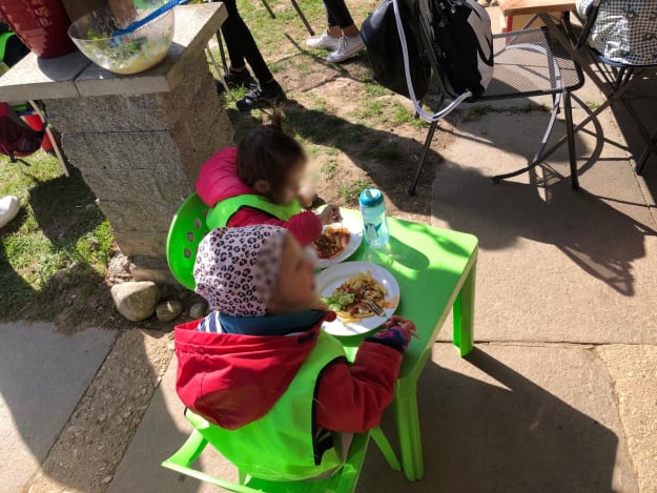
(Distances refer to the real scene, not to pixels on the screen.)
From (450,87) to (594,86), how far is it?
1744 millimetres

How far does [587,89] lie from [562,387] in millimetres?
2734

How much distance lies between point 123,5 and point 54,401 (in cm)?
197

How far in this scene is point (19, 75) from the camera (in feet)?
7.51

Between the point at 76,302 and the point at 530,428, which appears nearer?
the point at 530,428

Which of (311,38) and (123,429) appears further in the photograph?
(311,38)

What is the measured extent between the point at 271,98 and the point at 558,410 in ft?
11.5

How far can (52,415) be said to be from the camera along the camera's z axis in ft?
8.63

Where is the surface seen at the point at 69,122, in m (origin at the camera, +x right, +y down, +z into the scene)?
(-1.20, -0.57, 2.42)

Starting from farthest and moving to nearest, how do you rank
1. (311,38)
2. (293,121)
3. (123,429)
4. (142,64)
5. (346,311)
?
1. (311,38)
2. (293,121)
3. (123,429)
4. (142,64)
5. (346,311)

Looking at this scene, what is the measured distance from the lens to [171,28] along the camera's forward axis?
2.15m

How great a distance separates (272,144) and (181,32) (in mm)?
961

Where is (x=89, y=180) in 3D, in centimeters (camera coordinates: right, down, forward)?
(-122, -34, 267)

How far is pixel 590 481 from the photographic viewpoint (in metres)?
1.97

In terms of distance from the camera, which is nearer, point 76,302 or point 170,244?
point 170,244

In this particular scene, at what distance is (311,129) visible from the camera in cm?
425

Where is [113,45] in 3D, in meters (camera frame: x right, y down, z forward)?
(-0.84, -0.78, 2.03)

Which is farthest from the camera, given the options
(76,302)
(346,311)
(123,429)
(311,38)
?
(311,38)

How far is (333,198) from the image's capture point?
356cm

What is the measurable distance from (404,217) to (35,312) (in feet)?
7.74

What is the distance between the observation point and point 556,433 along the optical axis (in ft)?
6.97

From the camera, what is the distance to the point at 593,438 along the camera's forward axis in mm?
2086

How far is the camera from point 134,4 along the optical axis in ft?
7.67
